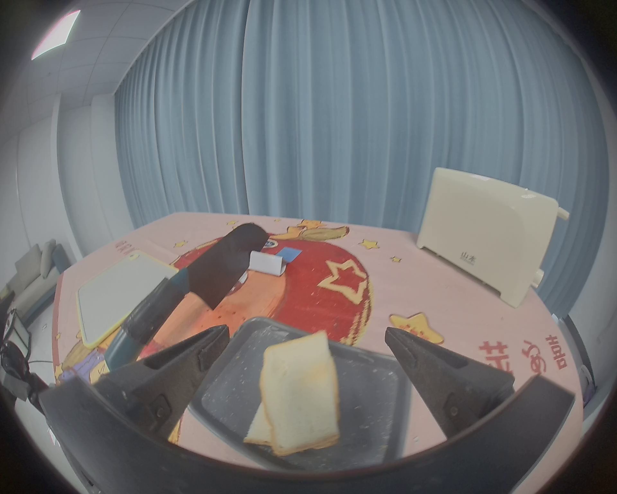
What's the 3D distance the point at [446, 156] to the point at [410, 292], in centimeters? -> I get 84.6 centimeters.
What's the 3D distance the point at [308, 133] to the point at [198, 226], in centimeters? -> I get 69.6 centimeters.
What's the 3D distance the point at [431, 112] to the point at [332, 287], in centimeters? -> I get 90.4 centimeters.
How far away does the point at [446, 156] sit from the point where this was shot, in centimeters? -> It's roughly 60.9 centimeters from the lens.
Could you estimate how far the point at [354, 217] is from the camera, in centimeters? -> 89.2 centimeters, roughly.
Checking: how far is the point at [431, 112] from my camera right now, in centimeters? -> Its depth is about 51.8 centimeters.
